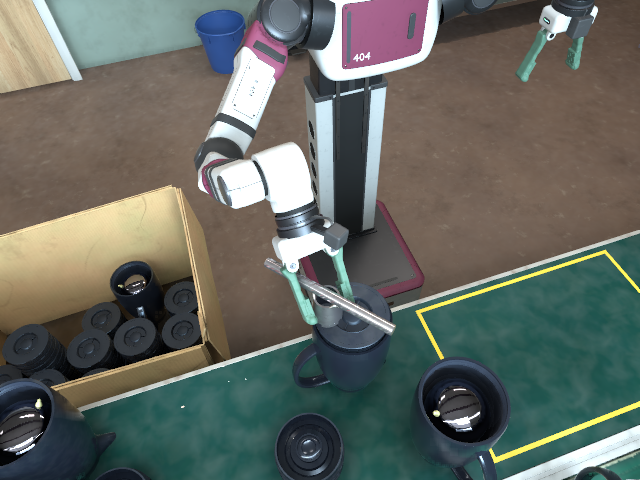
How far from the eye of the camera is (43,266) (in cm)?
144.0

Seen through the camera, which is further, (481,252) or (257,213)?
(257,213)

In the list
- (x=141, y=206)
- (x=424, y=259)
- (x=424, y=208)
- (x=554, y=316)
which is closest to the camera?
(x=554, y=316)

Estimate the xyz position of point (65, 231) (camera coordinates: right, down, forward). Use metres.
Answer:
(-0.736, -0.025, 1.381)

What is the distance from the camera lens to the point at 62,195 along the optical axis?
2.26 meters

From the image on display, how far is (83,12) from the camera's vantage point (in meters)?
2.68

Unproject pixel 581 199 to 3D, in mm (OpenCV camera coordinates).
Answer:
(1176, -182, 2146)

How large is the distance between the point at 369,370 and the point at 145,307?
923 millimetres

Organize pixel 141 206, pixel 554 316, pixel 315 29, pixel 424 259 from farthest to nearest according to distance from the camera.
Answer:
pixel 424 259, pixel 141 206, pixel 554 316, pixel 315 29

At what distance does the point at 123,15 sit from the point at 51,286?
1927 millimetres

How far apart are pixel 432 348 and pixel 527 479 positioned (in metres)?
0.27

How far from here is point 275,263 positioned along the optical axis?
715 mm

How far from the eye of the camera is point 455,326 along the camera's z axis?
997mm

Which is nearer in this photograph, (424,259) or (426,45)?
(426,45)

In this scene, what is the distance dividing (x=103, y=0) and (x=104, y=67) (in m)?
0.39

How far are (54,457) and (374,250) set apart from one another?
3.943 ft

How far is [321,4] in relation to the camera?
869 mm

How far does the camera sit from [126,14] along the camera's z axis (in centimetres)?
275.5

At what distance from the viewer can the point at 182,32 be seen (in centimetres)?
293.5

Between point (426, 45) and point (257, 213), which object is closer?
point (426, 45)

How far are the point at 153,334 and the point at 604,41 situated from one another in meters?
3.07

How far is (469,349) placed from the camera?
0.96 metres

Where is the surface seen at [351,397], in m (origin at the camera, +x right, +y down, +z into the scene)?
(0.060, 0.301, 0.914)
